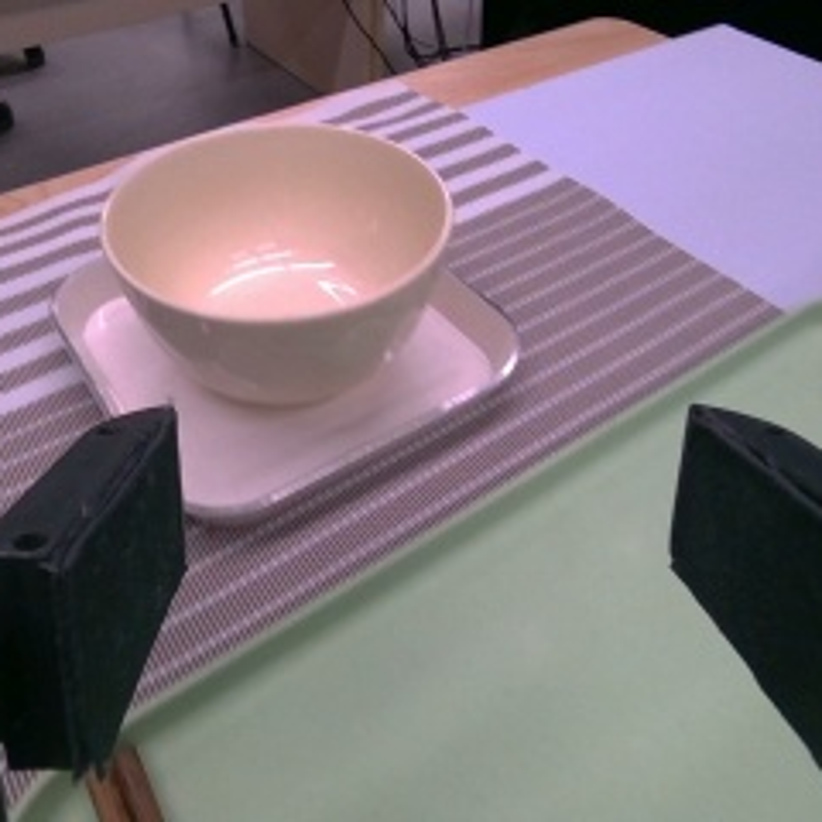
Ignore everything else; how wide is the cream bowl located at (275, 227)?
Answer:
11.0 centimetres
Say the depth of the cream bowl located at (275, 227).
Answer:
30.8 centimetres
